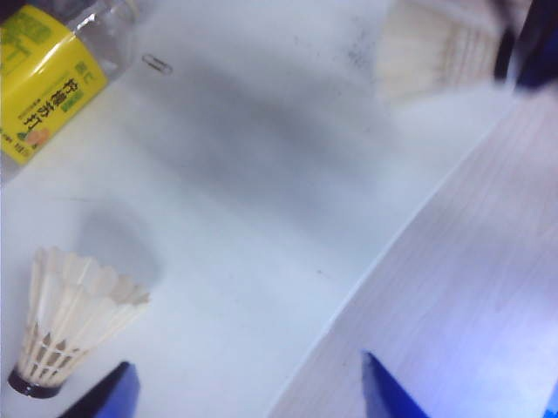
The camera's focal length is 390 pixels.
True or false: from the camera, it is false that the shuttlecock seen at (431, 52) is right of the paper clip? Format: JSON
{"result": "false"}
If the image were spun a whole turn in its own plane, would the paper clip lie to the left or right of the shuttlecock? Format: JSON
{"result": "left"}
